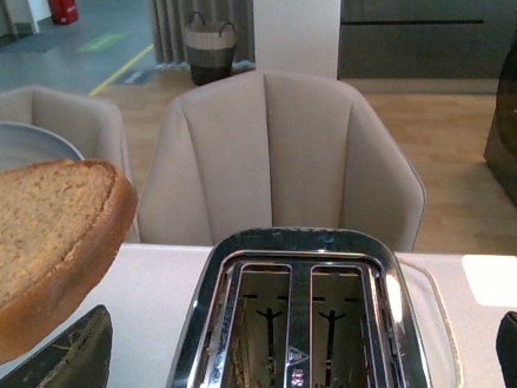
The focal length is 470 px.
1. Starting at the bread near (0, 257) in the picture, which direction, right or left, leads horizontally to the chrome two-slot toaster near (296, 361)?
right
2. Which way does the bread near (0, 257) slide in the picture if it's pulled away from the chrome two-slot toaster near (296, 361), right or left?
left
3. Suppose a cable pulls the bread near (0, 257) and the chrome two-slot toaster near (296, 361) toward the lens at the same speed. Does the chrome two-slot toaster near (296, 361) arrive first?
no
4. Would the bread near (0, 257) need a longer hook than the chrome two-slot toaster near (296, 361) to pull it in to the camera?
no
